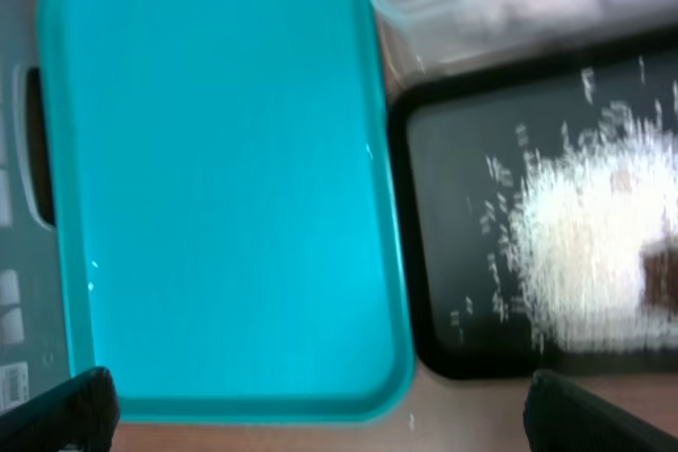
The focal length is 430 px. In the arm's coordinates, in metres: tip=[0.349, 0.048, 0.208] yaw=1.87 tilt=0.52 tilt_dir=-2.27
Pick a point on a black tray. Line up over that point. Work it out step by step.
Black tray: pixel (456, 117)
Spot straight below the gripper: (408, 289)
Gap right in the image ≈ 0.029 m
Gap up in the image ≈ 0.115 m
Image right, in the arm's axes = (cos(yaw), sin(yaw)) = (cos(1.87), sin(1.87)) = (-0.295, 0.956)
Image up, in the arm's axes = (-sin(yaw), cos(yaw)) = (-0.956, -0.295)
Move = gap right · image right + gap up · image up = 0.029 · (-0.295, 0.956) + 0.115 · (-0.956, -0.295) = (-0.118, -0.006) m
Target = tip + move = (0.349, 0.048) + (-0.118, -0.006) = (0.231, 0.042) m
Length of the move = √((-0.118)² + (-0.006)²) = 0.118 m
Already lined up (within 0.02 m)? 0.118 ≥ 0.02, so no
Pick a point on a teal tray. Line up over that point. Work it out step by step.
Teal tray: pixel (233, 281)
Spot straight below the gripper: (408, 289)
Gap right in the image ≈ -0.139 m
Gap up in the image ≈ -0.001 m
Image right, in the arm's axes = (cos(yaw), sin(yaw)) = (cos(1.87), sin(1.87)) = (-0.295, 0.956)
Image up, in the arm's axes = (-sin(yaw), cos(yaw)) = (-0.956, -0.295)
Move = gap right · image right + gap up · image up = -0.139 · (-0.295, 0.956) + (-0.001) · (-0.956, -0.295) = (0.042, -0.133) m
Target = tip + move = (0.349, 0.048) + (0.042, -0.133) = (0.391, -0.085) m
Length of the move = √(0.042² + (-0.133)²) = 0.139 m
Already lined up (within 0.02 m)? 0.139 ≥ 0.02, so no
